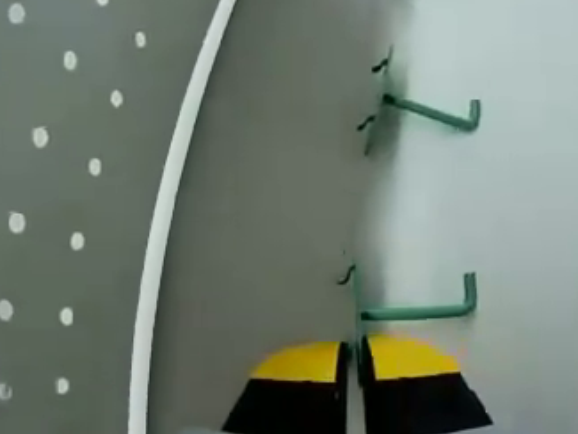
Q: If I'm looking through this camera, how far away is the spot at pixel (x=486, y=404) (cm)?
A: 11.1 centimetres, roughly.
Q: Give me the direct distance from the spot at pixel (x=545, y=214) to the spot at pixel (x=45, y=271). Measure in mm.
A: Straight line: 174 millimetres.
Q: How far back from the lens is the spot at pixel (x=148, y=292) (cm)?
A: About 15.3 centimetres from the camera.
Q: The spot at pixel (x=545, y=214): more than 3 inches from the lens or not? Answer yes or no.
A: Yes.
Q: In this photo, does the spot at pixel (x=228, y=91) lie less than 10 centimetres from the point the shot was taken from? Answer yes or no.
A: No.
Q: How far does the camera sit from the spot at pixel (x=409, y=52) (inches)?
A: Looks like 5.8 inches.
